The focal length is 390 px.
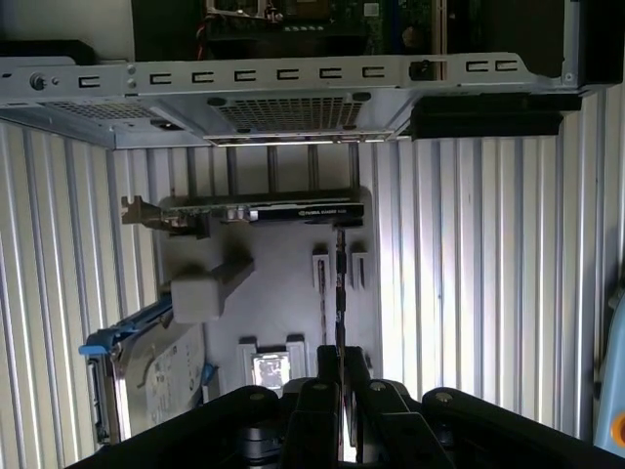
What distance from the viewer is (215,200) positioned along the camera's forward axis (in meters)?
0.37

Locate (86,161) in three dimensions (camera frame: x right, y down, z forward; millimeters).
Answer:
(-218, -74, 367)

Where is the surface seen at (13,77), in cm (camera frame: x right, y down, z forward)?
(-15.7, -8.4, 20.0)

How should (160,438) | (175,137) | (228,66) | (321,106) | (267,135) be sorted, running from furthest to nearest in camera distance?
(175,137)
(267,135)
(321,106)
(228,66)
(160,438)

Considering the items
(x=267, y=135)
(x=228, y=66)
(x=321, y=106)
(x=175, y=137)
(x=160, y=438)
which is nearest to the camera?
(x=160, y=438)

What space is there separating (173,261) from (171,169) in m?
0.09

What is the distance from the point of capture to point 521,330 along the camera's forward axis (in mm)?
385

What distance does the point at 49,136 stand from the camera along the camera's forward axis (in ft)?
1.20

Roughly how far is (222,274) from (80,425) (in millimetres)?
258

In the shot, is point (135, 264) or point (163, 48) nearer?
point (163, 48)

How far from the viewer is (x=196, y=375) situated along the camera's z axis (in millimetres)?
353

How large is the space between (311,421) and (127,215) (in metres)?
0.21

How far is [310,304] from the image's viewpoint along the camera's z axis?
376mm

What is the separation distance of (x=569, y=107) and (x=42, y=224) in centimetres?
44.4

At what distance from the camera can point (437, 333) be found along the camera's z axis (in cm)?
38.5

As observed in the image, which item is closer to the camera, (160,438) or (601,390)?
(160,438)

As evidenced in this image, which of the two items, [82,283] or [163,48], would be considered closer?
[163,48]

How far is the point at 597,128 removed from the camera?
364mm

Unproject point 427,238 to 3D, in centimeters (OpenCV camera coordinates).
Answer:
(11.1, 0.0, 37.5)

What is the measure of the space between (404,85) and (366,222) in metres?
0.18

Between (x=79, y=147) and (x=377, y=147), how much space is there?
284 mm

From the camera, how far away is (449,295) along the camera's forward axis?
1.250ft

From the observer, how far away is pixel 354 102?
0.22 meters
